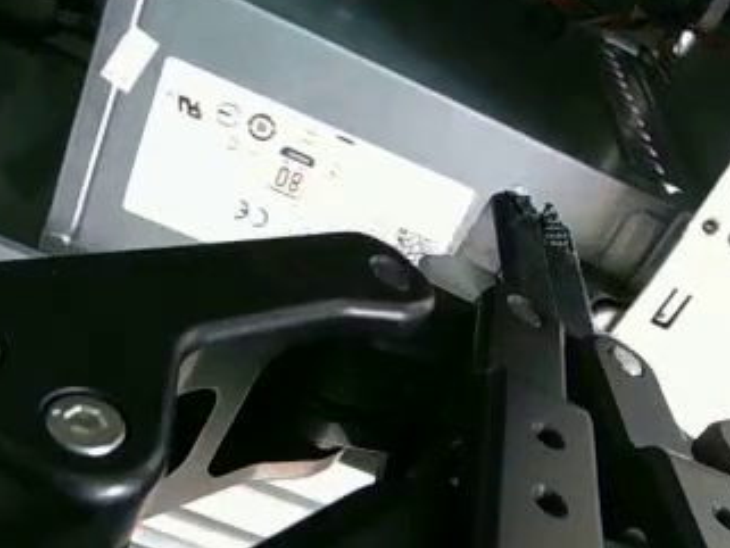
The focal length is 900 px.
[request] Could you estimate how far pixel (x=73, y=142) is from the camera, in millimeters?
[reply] Pixel (x=73, y=142) sits about 225 mm away.
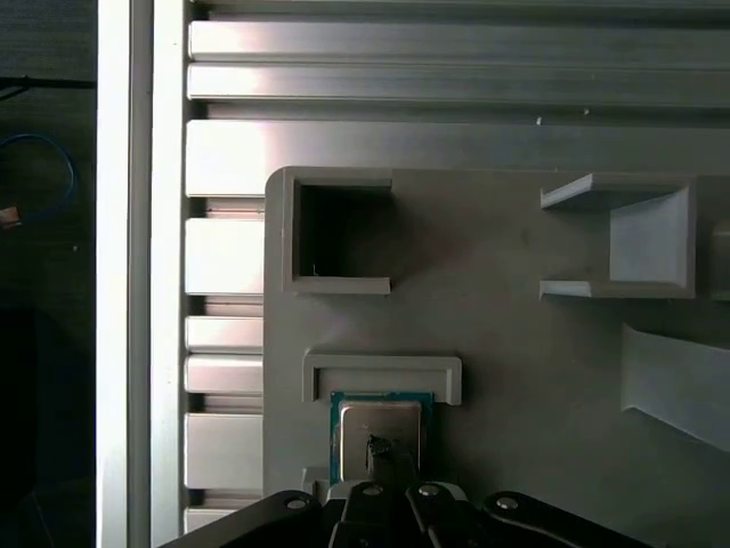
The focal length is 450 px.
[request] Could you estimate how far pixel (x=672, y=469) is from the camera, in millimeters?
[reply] Pixel (x=672, y=469) sits about 177 mm away.
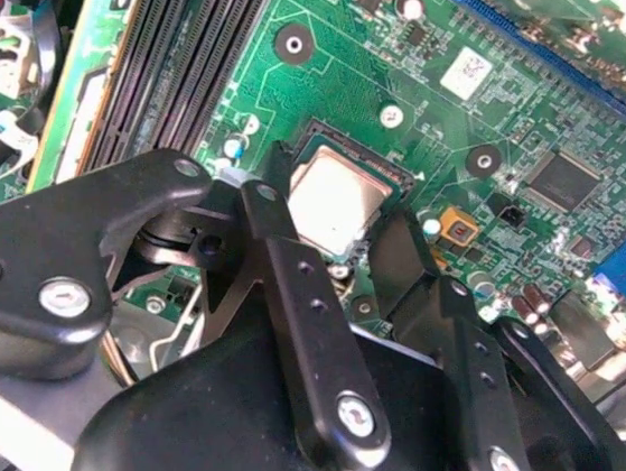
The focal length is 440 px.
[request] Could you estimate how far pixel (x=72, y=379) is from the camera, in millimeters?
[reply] Pixel (x=72, y=379) sits about 64 mm away.
